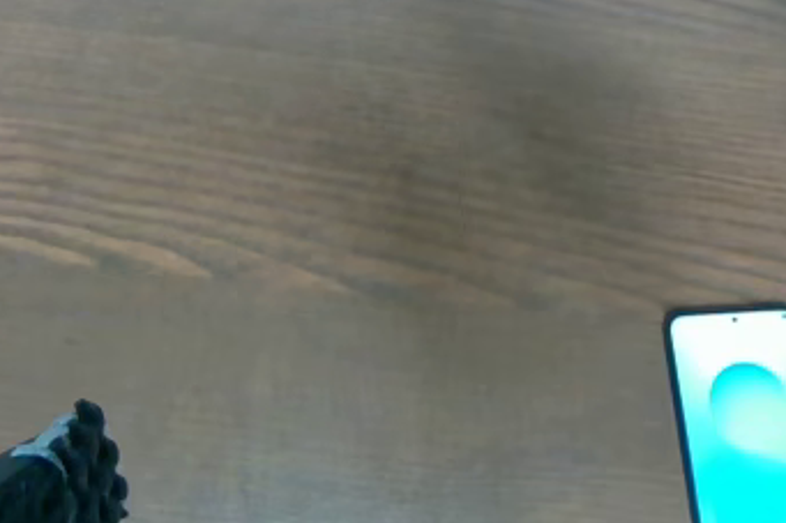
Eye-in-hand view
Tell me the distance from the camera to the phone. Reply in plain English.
Approximately 15.1 inches.

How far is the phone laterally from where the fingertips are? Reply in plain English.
Just about 5.7 inches to the right.

